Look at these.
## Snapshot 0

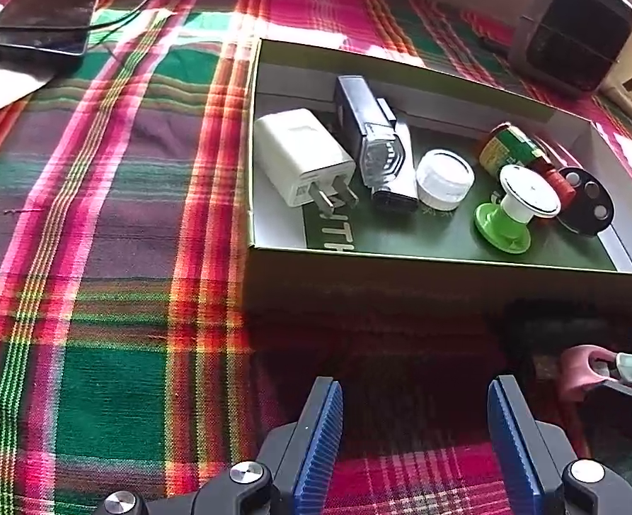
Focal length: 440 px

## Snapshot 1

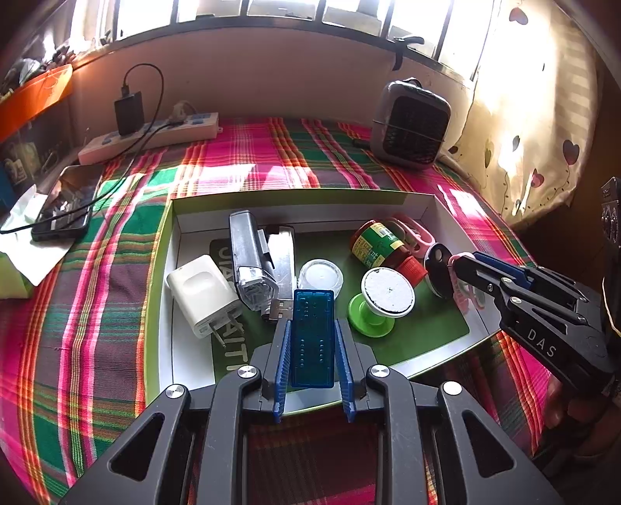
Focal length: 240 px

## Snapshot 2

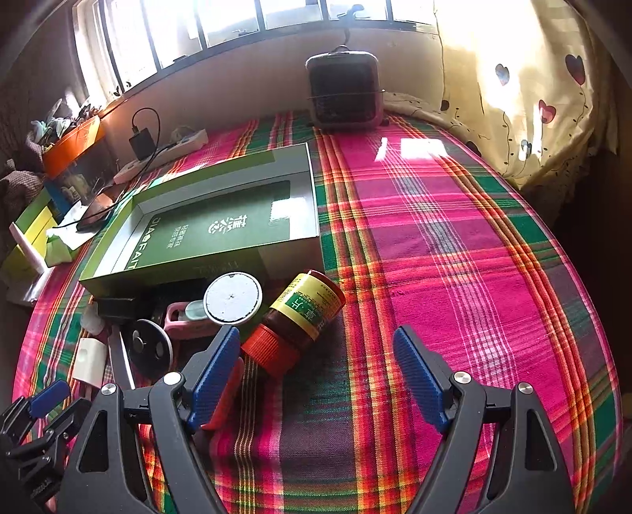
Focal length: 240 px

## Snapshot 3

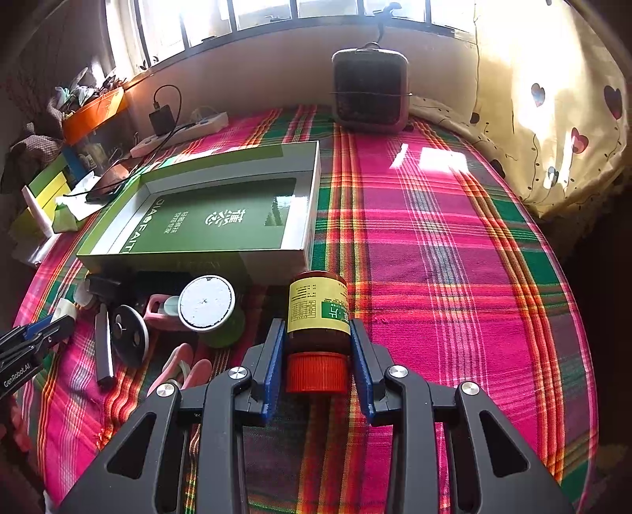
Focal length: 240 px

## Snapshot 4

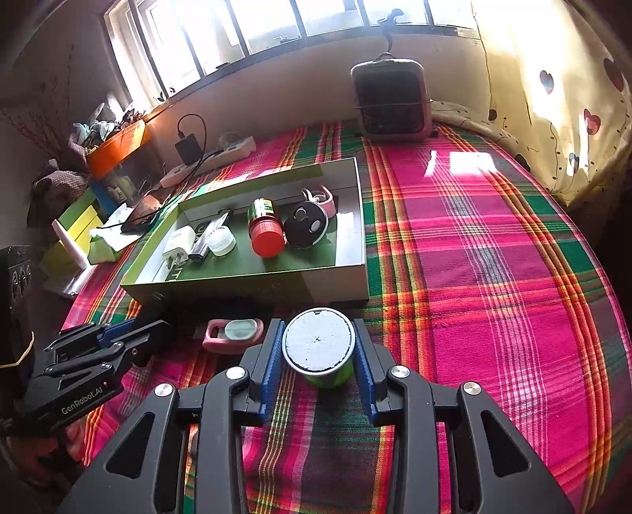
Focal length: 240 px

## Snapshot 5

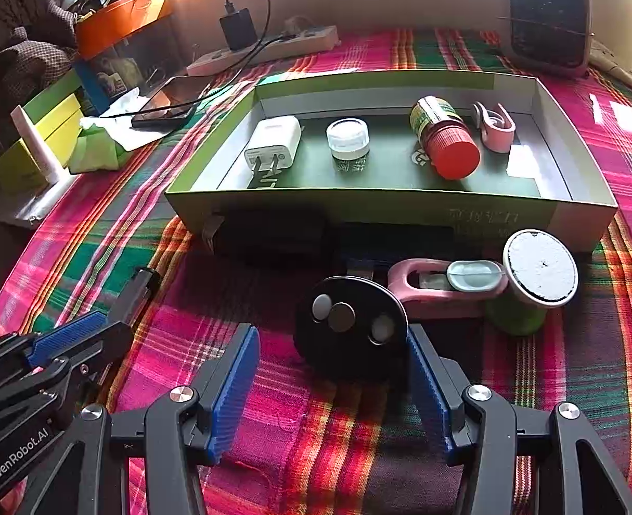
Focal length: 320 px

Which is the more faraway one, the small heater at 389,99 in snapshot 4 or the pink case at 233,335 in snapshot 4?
The small heater is the farther one.
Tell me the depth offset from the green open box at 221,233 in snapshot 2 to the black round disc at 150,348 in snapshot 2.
Depth difference is -0.087 meters.
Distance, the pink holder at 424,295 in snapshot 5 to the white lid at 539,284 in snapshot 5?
About 0.044 meters apart.
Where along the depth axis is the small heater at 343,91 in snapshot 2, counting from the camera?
Close to 0.292 meters.
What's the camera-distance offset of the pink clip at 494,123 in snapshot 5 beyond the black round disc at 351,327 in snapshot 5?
Around 0.061 meters, I think.
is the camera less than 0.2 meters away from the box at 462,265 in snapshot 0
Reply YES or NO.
YES.
